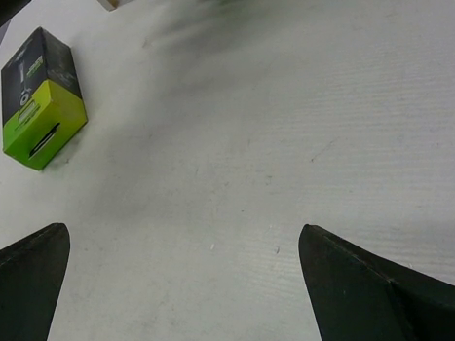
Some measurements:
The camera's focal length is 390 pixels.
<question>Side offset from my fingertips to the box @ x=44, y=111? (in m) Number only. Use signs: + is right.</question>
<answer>-0.159</answer>
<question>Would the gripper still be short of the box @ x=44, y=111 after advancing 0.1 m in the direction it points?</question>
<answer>yes</answer>
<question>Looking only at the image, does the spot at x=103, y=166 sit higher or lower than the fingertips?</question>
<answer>higher</answer>
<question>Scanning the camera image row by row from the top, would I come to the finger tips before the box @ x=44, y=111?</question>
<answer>no</answer>
